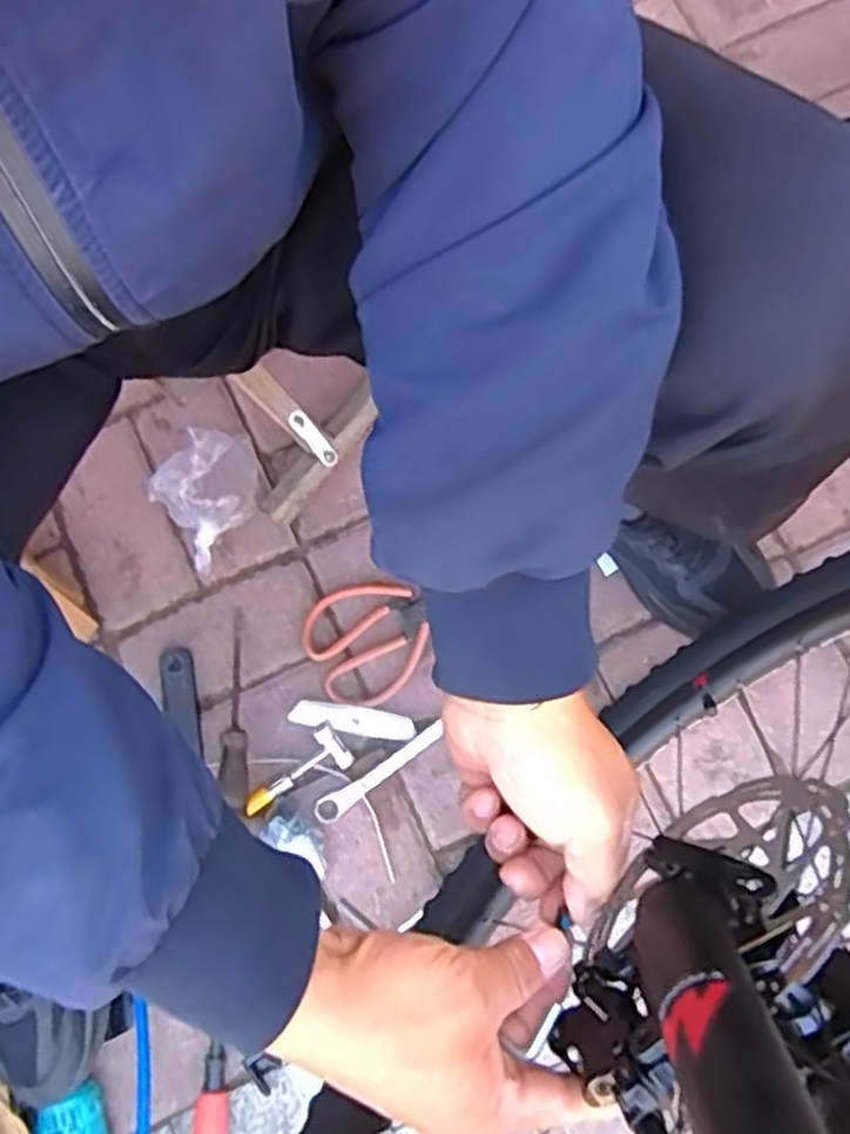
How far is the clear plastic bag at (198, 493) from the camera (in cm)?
79.7
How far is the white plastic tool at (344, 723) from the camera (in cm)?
79.0
